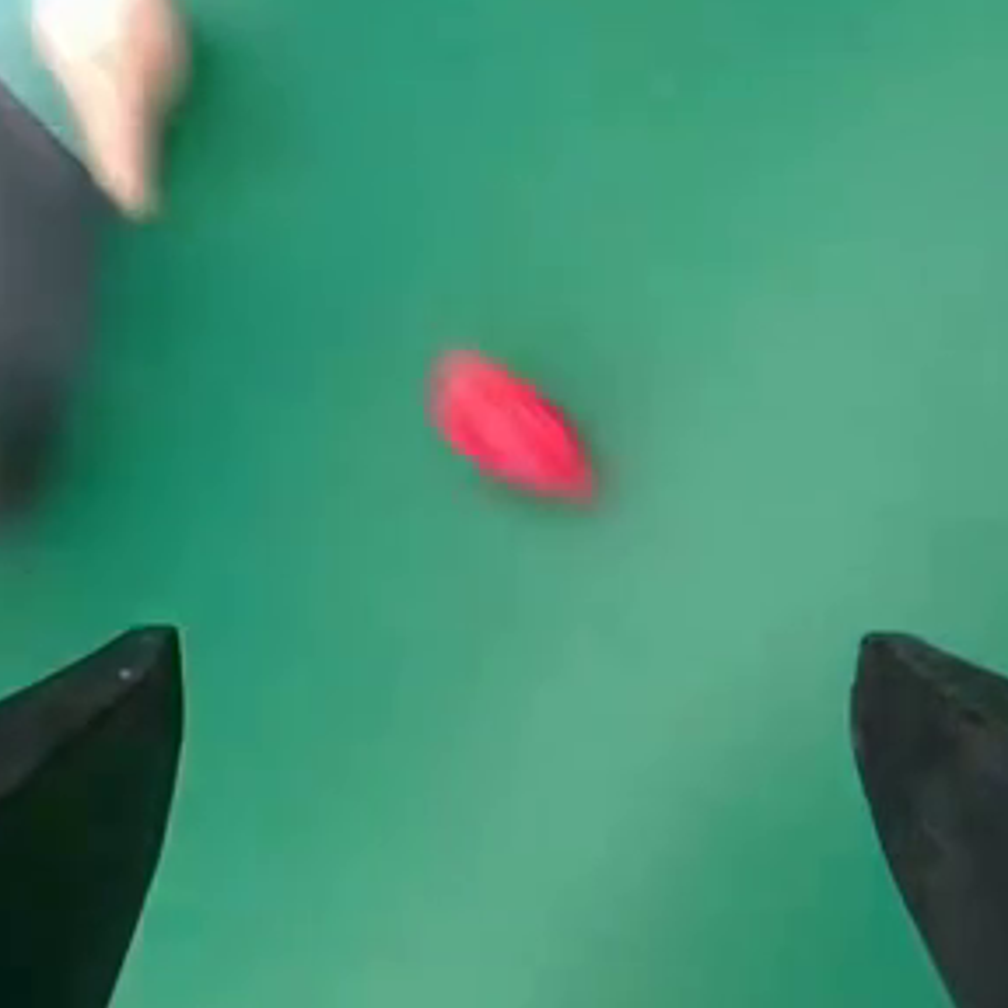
- required jaw opening for the small red fruit: 2 cm
- measured depth of the small red fruit: 26 cm
